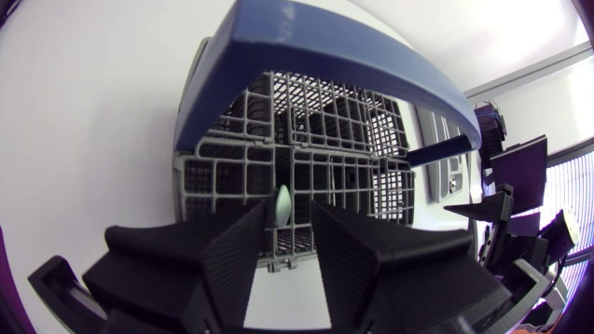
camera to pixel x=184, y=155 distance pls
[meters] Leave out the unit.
0.102
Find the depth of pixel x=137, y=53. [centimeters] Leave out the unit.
18.1
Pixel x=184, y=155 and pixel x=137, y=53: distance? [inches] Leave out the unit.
8.3
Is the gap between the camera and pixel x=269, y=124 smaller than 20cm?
yes
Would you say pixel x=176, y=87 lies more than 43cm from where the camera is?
no
